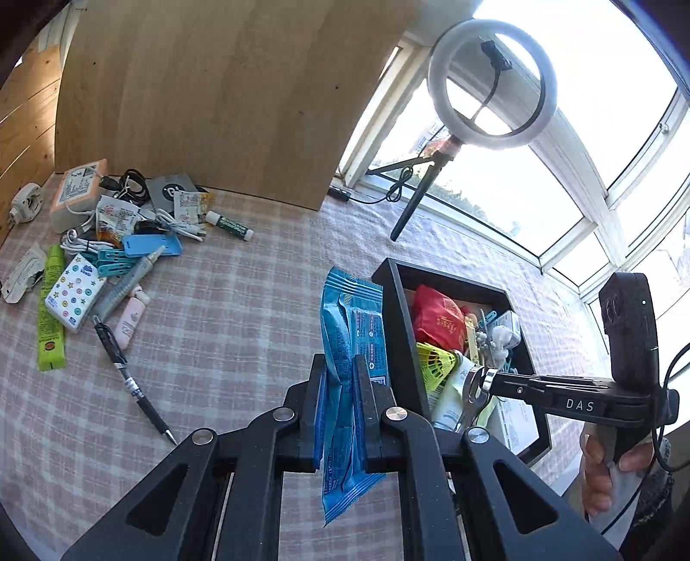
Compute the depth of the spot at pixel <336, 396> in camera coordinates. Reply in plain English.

That's 10.8 cm.

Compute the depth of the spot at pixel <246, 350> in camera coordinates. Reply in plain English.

That's 26.1 cm.

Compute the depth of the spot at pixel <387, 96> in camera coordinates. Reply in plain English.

That's 36.8 cm.

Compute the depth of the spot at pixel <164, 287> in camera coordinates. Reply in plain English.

That's 25.4 cm.

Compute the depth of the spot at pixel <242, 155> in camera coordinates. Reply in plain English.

That's 33.7 cm.

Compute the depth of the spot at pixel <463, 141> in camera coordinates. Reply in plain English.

That's 36.5 cm.

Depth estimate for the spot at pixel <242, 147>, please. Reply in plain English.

The camera is 32.9 cm from the spot at pixel <242, 147>.

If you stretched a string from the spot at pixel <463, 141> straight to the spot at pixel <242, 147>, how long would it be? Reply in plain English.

Approximately 35.8 cm.

